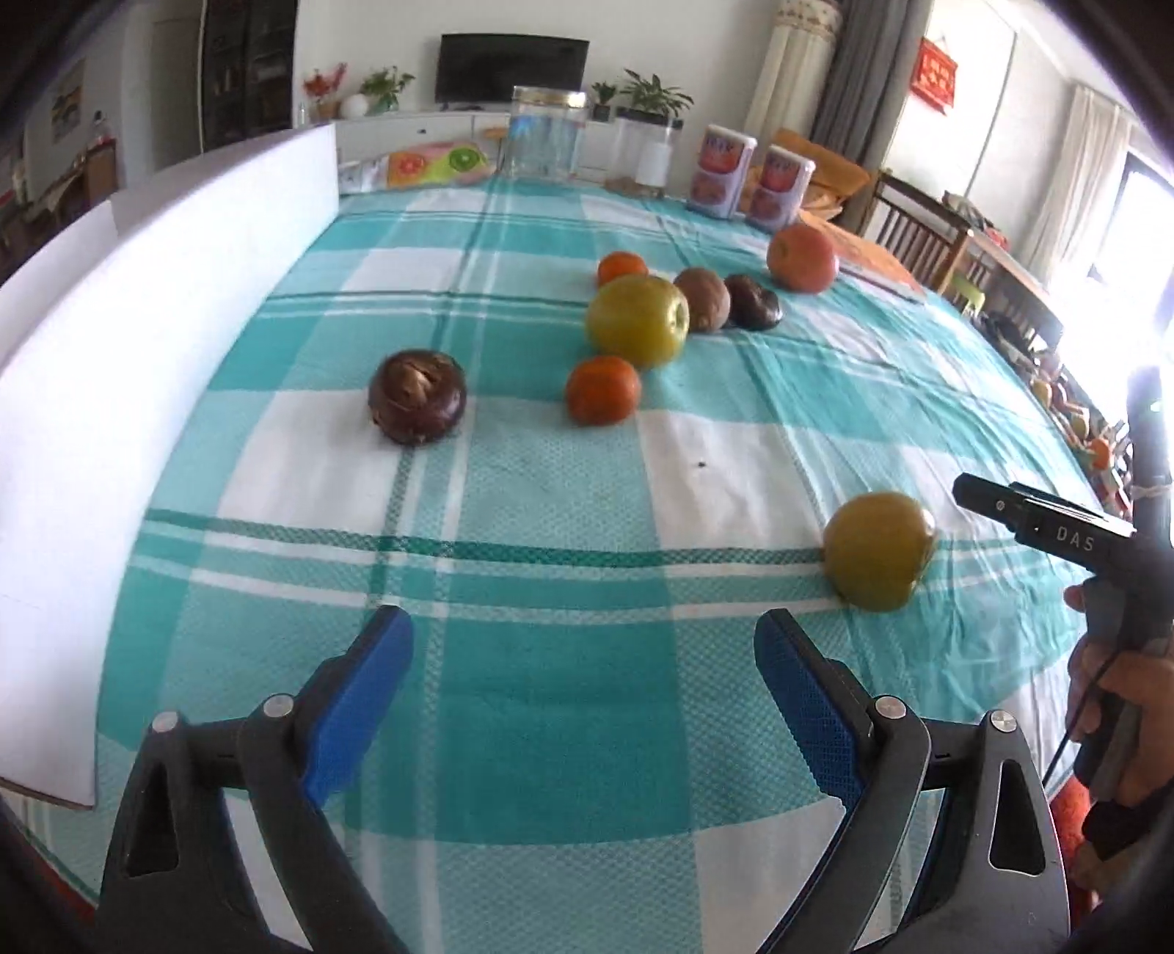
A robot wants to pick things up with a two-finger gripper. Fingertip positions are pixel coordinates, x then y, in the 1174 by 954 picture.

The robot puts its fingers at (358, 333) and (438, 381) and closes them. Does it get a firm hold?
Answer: No

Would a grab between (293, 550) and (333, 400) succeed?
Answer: No

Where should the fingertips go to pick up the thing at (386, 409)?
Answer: [[347, 420], [492, 398]]

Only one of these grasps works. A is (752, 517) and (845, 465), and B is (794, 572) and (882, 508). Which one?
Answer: B

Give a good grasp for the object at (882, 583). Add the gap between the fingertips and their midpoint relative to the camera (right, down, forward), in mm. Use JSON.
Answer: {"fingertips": [[789, 528], [927, 597]], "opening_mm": 78, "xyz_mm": [115, 32, 155]}

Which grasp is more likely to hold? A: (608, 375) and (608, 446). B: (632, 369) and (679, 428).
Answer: A

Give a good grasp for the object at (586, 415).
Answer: [[559, 371], [643, 447]]

